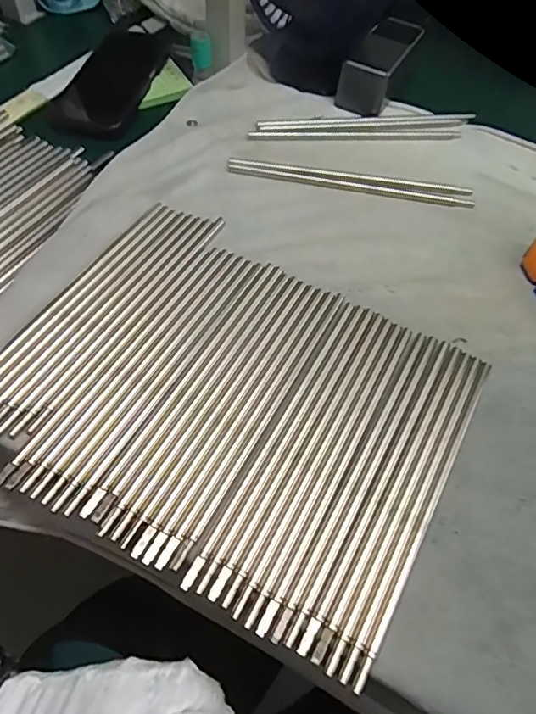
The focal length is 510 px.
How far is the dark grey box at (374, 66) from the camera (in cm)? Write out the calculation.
Edge pixels: (400, 20), (349, 111)
Actual size ~ 11.6 cm
Size in the image = sqrt((400 - 349)**2 + (111 - 20)**2) = 104 px
Depth = focal length * actual size / size in the image = 510 * 11.6 / 104 = 56.9 cm
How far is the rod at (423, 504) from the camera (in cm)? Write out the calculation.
Edge pixels: (483, 363), (353, 692)
Actual size ~ 22.0 cm
Size in the image = sqrt((483 - 353)**2 + (692 - 363)**2) = 354 px
Depth = focal length * actual size / size in the image = 510 * 22.0 / 354 = 31.7 cm
